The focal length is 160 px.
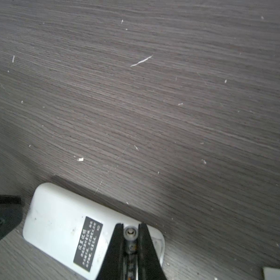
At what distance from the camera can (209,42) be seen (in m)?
0.156

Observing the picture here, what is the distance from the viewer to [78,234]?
133 millimetres

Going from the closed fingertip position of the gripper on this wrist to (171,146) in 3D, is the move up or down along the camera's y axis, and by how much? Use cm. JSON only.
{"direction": "up", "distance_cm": 4.6}

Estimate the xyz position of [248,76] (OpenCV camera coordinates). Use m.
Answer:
(0.094, -0.052, 0.143)

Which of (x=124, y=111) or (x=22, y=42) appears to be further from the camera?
(x=22, y=42)

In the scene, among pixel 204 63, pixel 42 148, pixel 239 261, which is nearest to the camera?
pixel 239 261

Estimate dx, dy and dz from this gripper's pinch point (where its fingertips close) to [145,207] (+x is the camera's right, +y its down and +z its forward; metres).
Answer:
(0.011, 0.006, 0.049)

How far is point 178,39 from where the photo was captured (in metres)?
0.163

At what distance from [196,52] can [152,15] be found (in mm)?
66

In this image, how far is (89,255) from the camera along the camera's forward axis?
0.420ft

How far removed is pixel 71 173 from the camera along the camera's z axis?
16.4 centimetres

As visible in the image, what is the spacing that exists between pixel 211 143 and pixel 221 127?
1.5cm

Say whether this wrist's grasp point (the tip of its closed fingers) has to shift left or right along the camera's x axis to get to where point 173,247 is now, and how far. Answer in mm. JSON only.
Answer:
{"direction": "right", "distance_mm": 35}

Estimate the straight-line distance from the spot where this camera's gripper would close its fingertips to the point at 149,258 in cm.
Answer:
3.1

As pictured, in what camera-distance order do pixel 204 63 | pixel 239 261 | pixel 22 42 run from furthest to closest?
pixel 22 42, pixel 204 63, pixel 239 261

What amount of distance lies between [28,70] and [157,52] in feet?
0.559

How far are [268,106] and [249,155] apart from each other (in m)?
0.042

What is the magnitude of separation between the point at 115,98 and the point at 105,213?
0.107 metres

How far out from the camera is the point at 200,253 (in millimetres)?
127

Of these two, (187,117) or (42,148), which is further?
(42,148)

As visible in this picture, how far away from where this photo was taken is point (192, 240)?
0.427ft

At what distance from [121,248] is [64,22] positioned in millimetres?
249

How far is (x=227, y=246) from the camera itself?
0.125 meters

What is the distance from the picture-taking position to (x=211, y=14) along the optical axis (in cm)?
16.1

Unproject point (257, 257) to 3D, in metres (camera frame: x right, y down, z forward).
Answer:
(0.086, 0.081, 0.120)

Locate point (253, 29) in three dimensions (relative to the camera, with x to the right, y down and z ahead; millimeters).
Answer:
(102, -93, 150)

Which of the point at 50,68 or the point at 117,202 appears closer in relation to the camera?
the point at 117,202
